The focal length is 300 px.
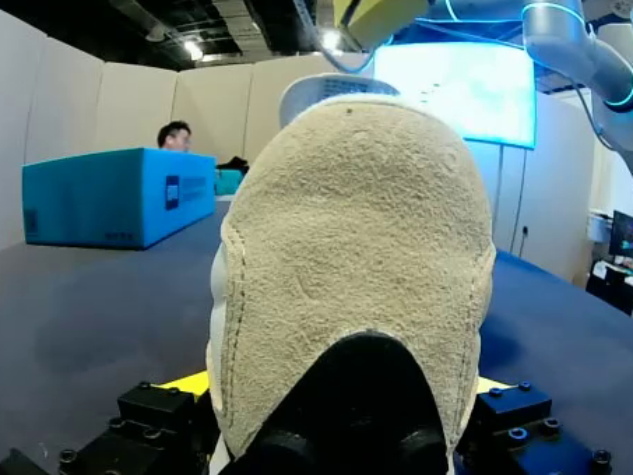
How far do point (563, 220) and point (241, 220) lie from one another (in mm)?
2934

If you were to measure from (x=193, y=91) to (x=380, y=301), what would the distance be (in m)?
3.016

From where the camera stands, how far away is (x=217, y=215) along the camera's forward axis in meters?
0.670

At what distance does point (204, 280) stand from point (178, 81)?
117.07 inches

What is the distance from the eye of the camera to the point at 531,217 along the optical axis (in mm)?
2033

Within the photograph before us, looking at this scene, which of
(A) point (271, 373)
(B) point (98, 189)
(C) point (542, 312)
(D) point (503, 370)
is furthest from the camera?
(B) point (98, 189)

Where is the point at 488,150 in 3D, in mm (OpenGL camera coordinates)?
(1199, 642, -1776)

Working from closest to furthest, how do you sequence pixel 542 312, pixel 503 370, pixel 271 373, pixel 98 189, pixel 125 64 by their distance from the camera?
pixel 271 373 → pixel 503 370 → pixel 542 312 → pixel 98 189 → pixel 125 64

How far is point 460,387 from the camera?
0.060 meters

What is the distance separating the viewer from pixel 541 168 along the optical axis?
1943mm

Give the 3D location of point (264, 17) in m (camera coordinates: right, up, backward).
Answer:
(-0.921, 3.668, -3.864)

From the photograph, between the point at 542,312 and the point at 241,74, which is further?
the point at 241,74

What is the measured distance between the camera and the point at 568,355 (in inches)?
6.18

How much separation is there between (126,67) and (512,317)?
296.5 centimetres

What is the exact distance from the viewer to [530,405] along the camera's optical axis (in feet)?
0.188

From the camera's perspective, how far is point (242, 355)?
0.203ft

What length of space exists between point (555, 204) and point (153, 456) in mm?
2889

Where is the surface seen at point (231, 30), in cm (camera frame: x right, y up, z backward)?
(-154.0, 363.4, -407.8)

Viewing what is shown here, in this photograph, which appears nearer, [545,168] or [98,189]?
[98,189]

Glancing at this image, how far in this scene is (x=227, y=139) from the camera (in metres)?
2.442

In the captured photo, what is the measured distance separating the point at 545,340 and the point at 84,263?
50.6 centimetres

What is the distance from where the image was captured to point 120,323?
18.0cm
